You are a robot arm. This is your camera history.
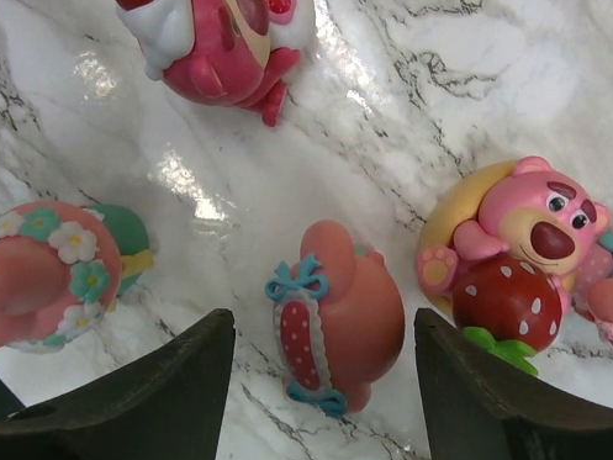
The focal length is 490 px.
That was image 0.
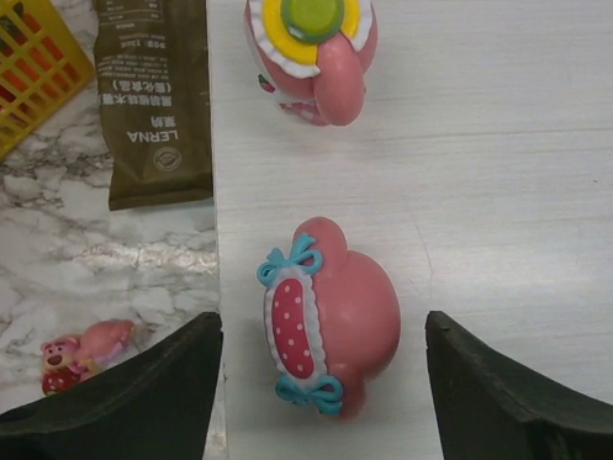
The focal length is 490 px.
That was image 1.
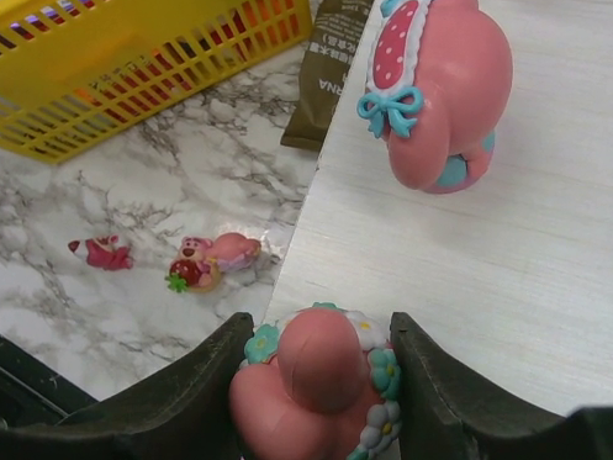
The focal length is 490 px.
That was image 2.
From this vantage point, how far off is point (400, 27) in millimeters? 122 millimeters
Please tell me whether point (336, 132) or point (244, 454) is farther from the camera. point (336, 132)
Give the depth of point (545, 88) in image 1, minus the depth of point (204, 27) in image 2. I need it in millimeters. -339 millimeters
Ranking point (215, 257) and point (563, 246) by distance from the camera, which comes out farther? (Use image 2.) point (215, 257)
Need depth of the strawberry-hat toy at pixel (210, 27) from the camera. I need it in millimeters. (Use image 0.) 118 millimeters
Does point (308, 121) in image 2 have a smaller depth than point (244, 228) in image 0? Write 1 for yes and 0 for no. 0
